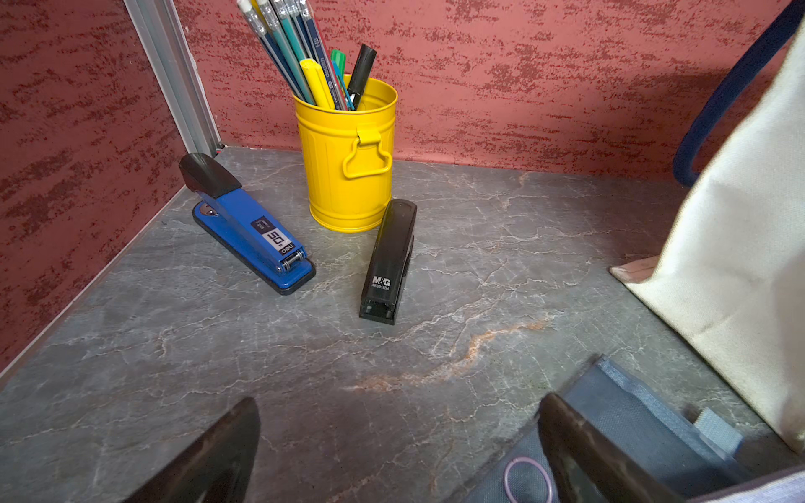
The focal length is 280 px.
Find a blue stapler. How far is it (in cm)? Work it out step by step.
Pixel: (227, 213)
Endpoints: (179, 163), (301, 285)
Size in the image = √((301 - 179)² + (285 - 163)²) = 173 px
Real size ≈ 15.0 cm
Depth = focal length × real size / size in the image = 280 × 15.0 / 173 = 24.3 cm
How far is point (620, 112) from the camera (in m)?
0.392
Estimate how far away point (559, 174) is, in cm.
41.9
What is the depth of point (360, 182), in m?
0.258
